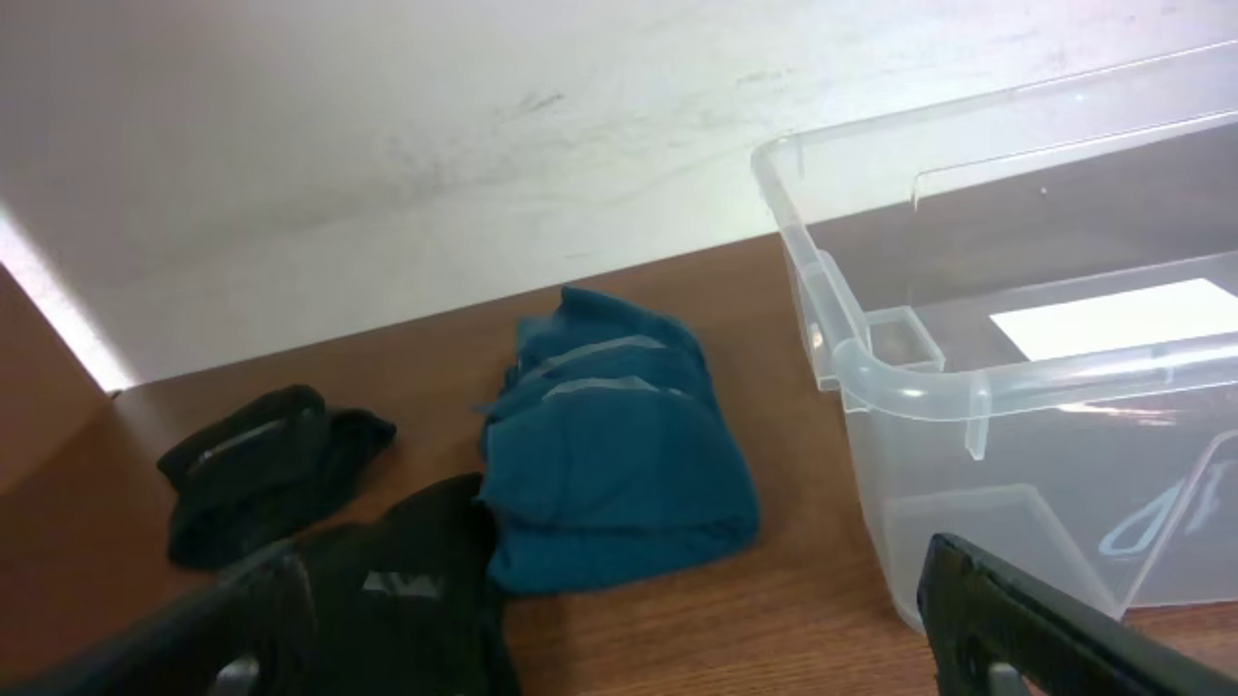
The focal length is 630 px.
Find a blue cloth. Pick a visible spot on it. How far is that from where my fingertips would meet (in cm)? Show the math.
Where the fingertips would meet: at (615, 571), depth: about 9.5 cm
Blue cloth: at (616, 490), depth: about 27.6 cm
Forward = object depth - fingertip depth = 27.6 - 9.5 = 18.1 cm
Right of the fingertips: about -0.2 cm
Down from the fingertips: about 2.8 cm
Straight-line distance = sqrt(forward^2 + right^2 + down^2) = sqrt(18.1^2 + (-0.2)^2 + 2.8^2) = 18.3 cm
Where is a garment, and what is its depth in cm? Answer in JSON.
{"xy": [264, 470], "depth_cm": 39.1}
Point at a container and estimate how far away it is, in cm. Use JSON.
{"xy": [1008, 221], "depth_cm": 40.4}
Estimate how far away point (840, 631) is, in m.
0.26
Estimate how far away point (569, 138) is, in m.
0.57
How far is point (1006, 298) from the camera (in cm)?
42.0
